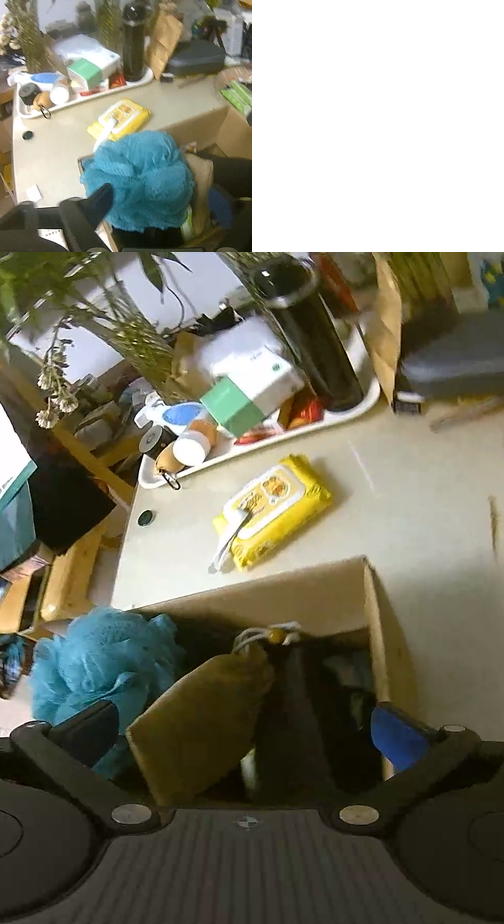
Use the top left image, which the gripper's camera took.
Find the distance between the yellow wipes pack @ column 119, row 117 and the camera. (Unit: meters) Approximately 0.509 meters.
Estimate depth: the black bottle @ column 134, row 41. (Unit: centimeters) Somewhere near 57.9 centimeters.
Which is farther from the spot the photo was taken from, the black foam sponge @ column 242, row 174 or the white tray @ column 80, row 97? That would be the white tray.
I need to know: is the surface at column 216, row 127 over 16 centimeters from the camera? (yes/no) yes
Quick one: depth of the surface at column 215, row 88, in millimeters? It's about 633 millimeters away.
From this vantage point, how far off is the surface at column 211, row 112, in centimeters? About 33.2 centimeters.
